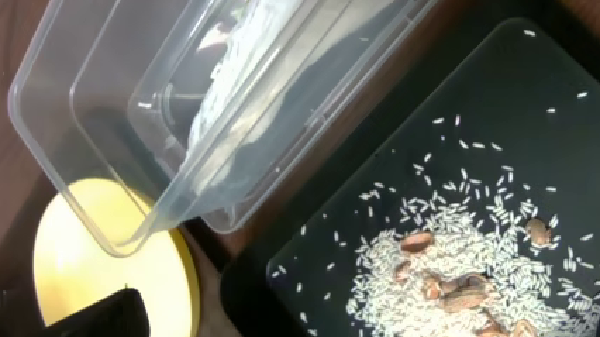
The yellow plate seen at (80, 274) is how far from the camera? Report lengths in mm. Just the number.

410

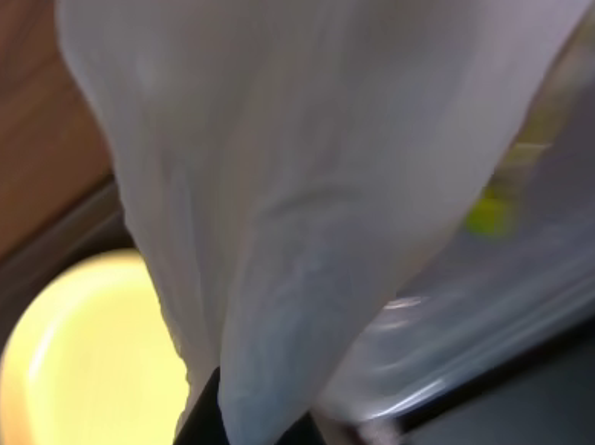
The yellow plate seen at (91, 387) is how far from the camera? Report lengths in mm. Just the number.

304

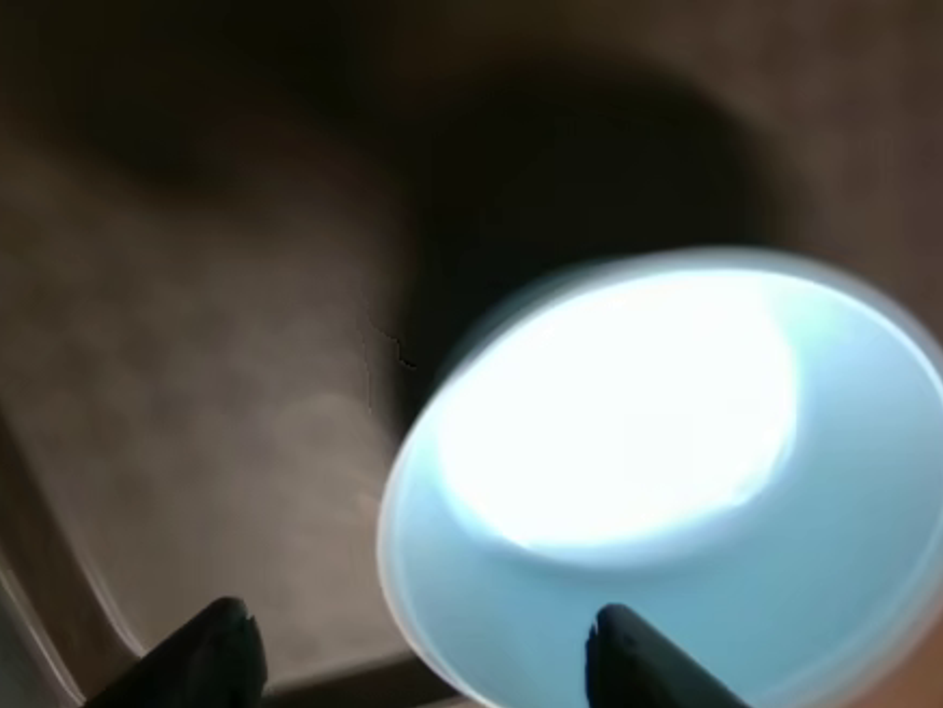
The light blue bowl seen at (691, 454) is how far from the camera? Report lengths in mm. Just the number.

185

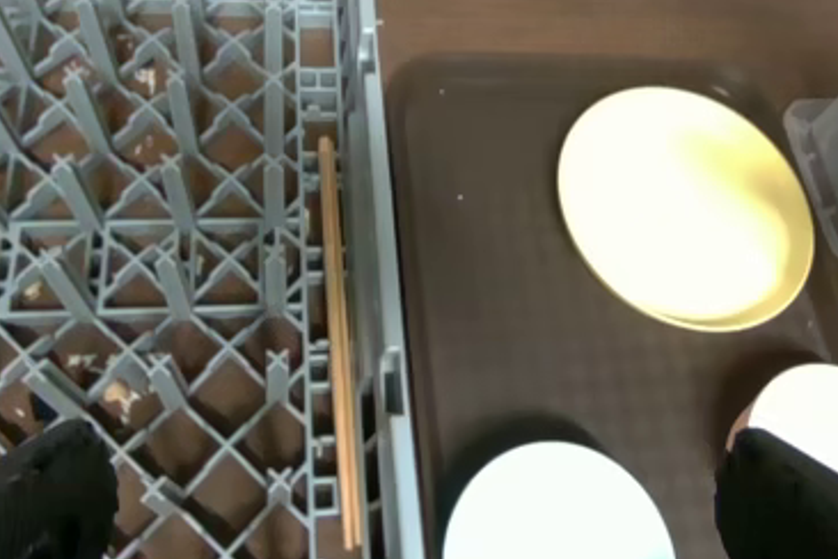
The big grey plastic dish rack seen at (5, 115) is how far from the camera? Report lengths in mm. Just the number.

426

